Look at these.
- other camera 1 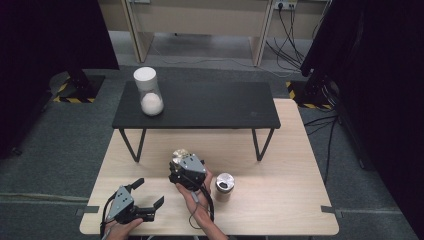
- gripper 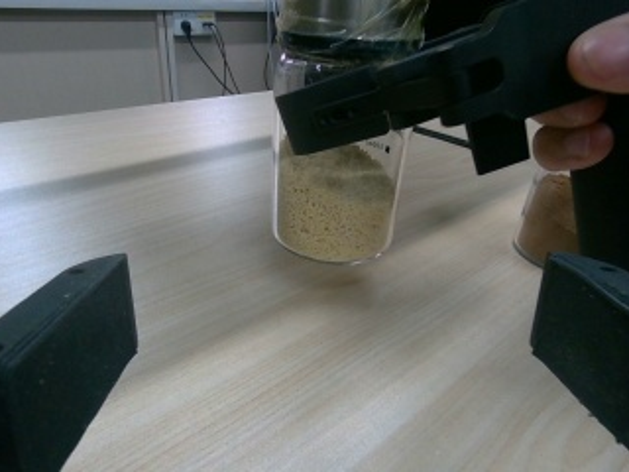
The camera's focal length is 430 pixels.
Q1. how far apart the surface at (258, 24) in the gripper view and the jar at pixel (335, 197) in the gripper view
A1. 180.3 centimeters

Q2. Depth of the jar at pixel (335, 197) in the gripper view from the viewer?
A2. 19.6 centimeters

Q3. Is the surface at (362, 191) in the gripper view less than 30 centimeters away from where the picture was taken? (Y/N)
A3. Y

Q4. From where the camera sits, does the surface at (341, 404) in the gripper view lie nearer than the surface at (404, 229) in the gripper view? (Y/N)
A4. Y

